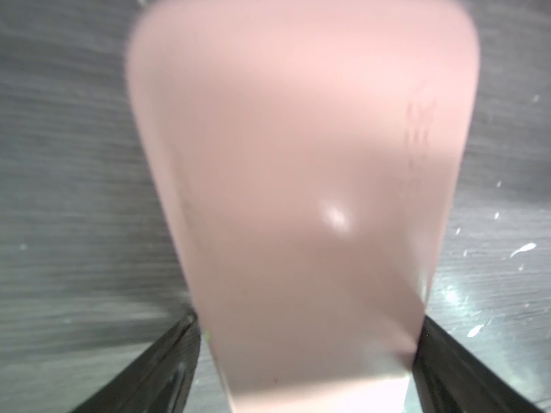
depth to the spot at pixel [538, 218] (mm):
103
farther one between the spot at pixel [79, 182] and the spot at pixel [541, 232]:
spot at pixel [541, 232]
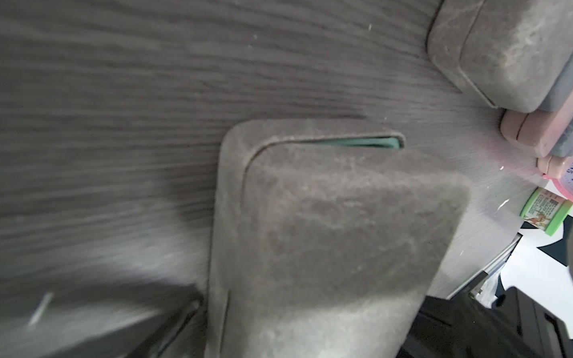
depth to the spot at pixel [462, 45] (mm):
82
